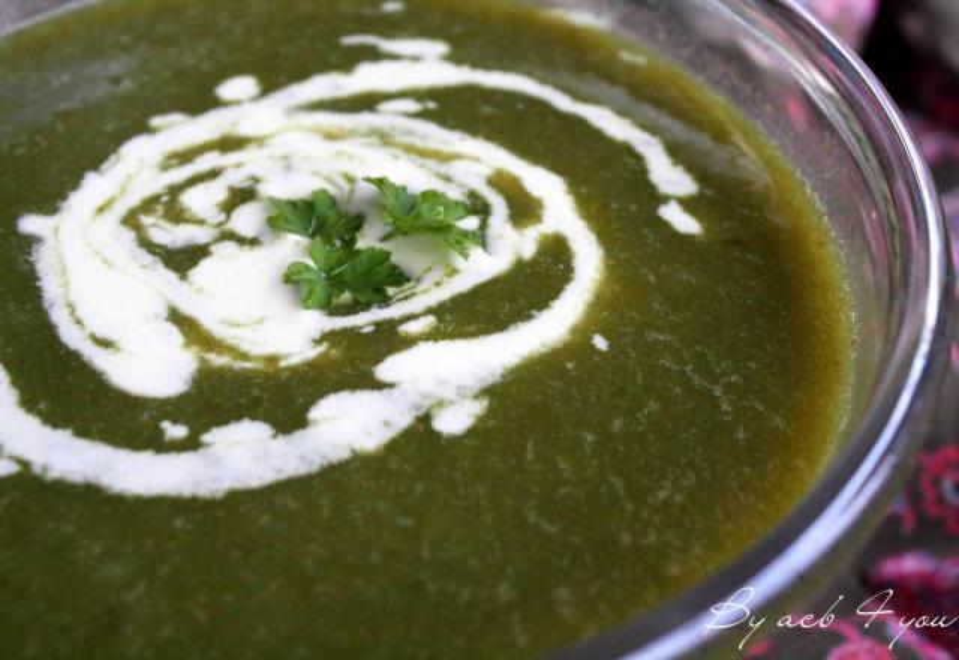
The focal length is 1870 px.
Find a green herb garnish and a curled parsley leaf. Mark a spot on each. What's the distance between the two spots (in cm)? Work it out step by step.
Green herb garnish: pixel (363, 261), depth ≈ 30.5 cm
Curled parsley leaf: pixel (345, 275), depth ≈ 30.5 cm
Gap across the image ≈ 0.4 cm
Depth gap = 30.5 - 30.5 = 0.0 cm
Total distance = √(gap across the image² + depth gap²) = √(0.4² + 0.0²) = 0.4 cm
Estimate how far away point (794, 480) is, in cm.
28.4
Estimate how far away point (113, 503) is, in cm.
27.9
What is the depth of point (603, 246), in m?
0.32
